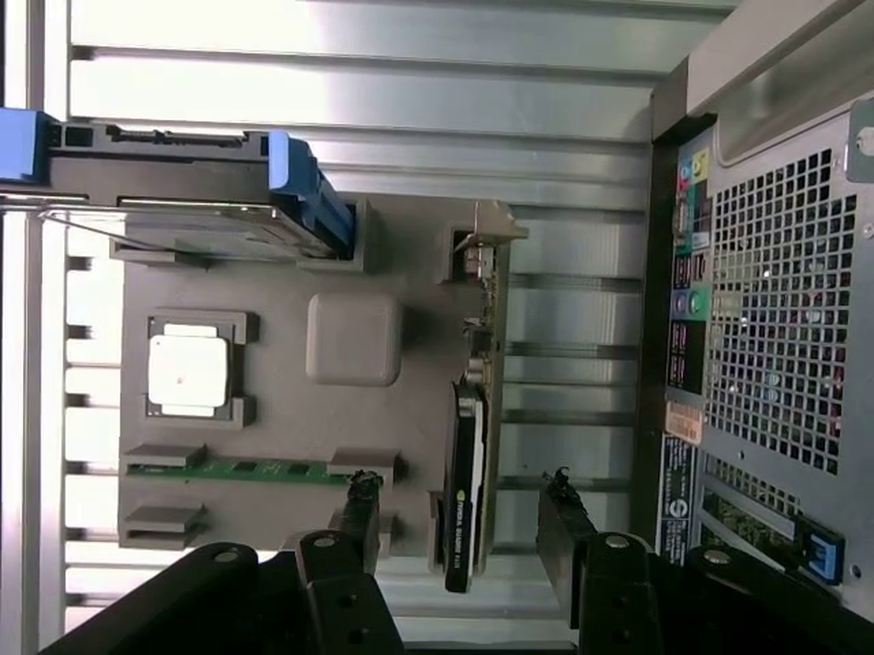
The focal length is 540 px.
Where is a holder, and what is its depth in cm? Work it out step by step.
Pixel: (353, 339)
Endpoints: (306, 337), (400, 342)
Span in pixels = √((400 - 306)² + (342 - 337)²) = 94 px
Actual span ≈ 2.9 cm
Distance = focal length × actual span / span in pixels = 540 × 2.9 / 94 = 16.7 cm
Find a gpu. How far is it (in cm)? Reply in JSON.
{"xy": [467, 470], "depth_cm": 23.4}
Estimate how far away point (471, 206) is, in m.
0.30
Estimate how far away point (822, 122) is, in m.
0.19
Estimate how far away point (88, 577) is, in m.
0.32
